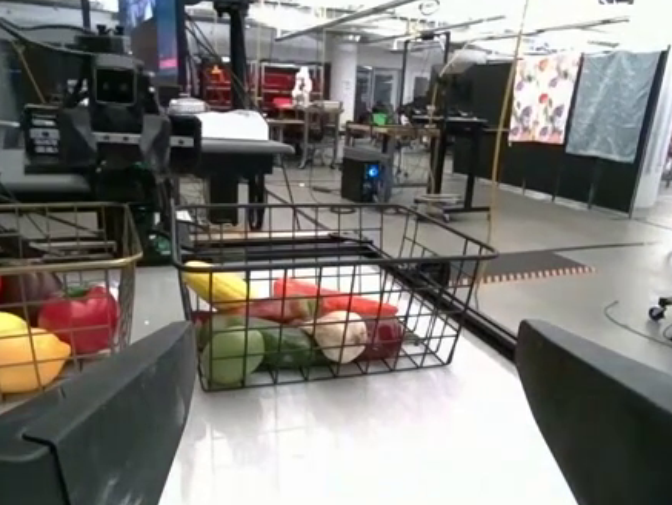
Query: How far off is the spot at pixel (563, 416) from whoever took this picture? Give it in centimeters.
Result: Approx. 9.1 centimeters
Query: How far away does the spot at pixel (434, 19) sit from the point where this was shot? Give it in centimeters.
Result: Approx. 534.1 centimeters
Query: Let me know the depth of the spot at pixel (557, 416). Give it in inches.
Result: Approx. 3.7 inches
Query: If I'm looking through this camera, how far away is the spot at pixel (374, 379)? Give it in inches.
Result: Approx. 18.5 inches
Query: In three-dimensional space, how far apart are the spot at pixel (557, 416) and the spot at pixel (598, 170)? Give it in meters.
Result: Approx. 5.884 meters
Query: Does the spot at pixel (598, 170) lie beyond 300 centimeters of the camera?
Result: Yes
